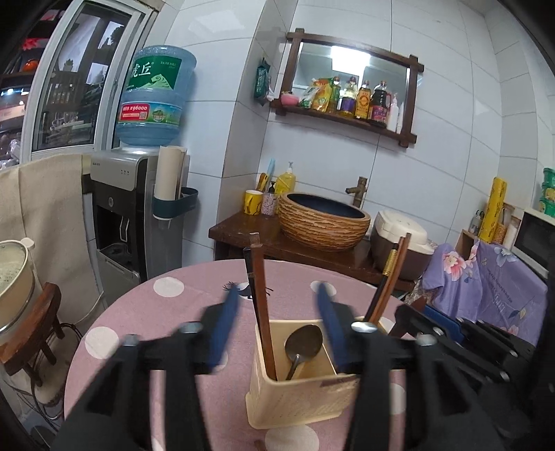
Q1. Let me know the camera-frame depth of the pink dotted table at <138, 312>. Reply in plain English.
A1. That's 31.4 centimeters.

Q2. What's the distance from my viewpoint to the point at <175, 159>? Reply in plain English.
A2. Close to 55.2 centimeters.

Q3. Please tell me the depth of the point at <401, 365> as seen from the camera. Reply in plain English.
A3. I'd estimate 6.5 centimeters.

